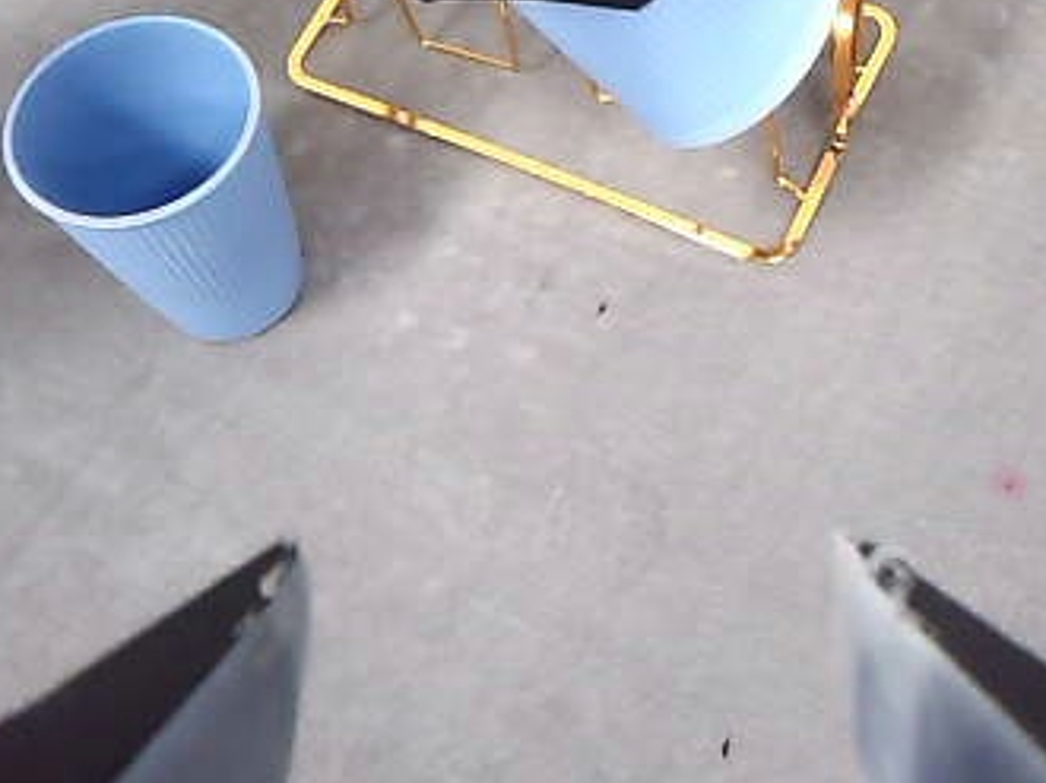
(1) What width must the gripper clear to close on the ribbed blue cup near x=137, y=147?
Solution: Probably around 110 mm.
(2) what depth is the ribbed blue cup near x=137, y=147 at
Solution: Somewhere near 518 mm.
